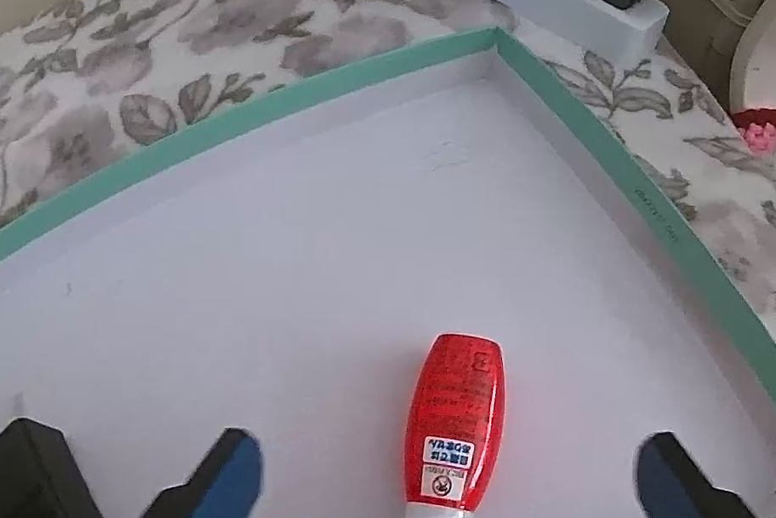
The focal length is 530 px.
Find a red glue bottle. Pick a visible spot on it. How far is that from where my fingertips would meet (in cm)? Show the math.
Where the fingertips would meet: at (448, 433), depth ≈ 12.9 cm
Red glue bottle: at (456, 417), depth ≈ 14.6 cm
Ahead = object depth − fingertip depth = 14.6 − 12.9 = 1.7 cm
Right of the fingertips ≈ 0.2 cm
Down from the fingertips ≈ 0.0 cm
Straight-line distance = √(ahead² + right² + down²) = √(1.7² + 0.2² + 0.0²) = 1.7 cm
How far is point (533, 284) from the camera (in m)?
0.191
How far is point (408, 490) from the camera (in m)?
0.141
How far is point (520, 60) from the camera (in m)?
0.218
